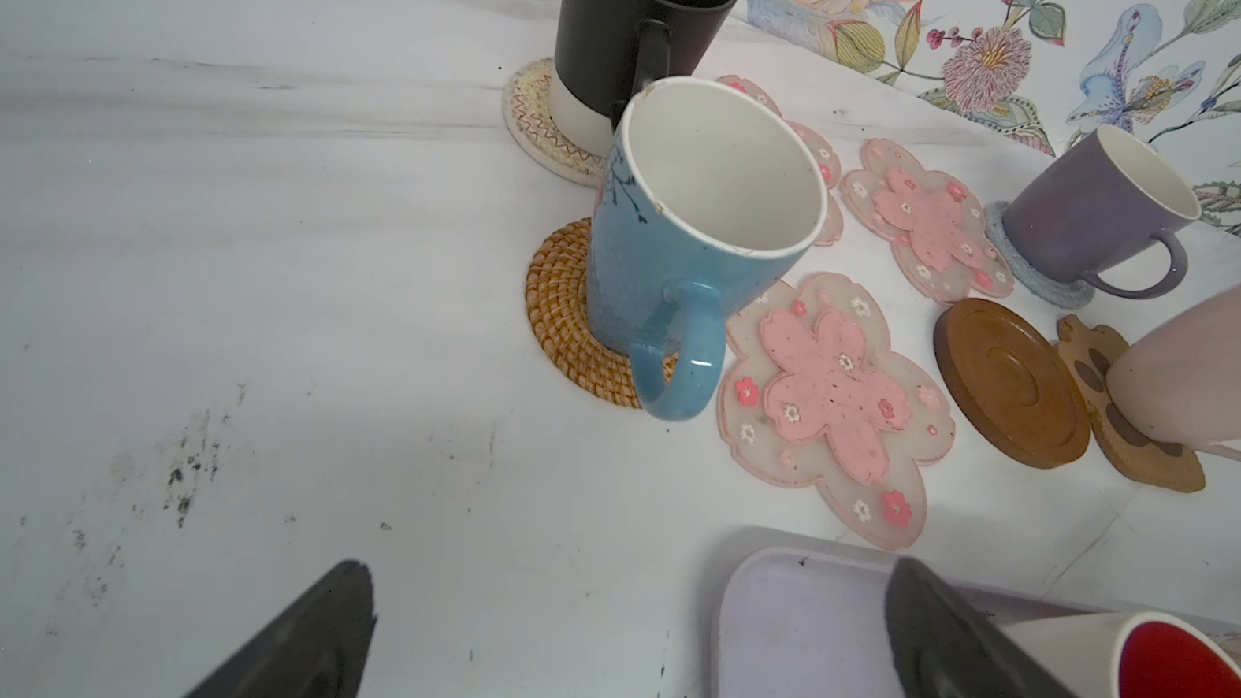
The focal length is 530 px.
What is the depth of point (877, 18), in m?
0.534
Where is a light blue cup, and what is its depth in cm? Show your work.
Location: (744, 183)
Edge pixels: (607, 346), (763, 107)
Apparent size = √((763 − 607)² + (346 − 107)²) = 285 px
Real size ≈ 11.8 cm
Depth = focal length × real size ÷ apparent size = 530 × 11.8 ÷ 285 = 21.9 cm
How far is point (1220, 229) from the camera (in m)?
0.636
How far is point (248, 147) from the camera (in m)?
0.255
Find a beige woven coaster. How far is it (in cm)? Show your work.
Location: (582, 358)
Edge pixels: (550, 236), (594, 394)
Apparent size = √((594 − 550)² + (394 − 236)²) = 164 px
Real size ≈ 8.3 cm
Depth = focal length × real size ÷ apparent size = 530 × 8.3 ÷ 164 = 26.8 cm
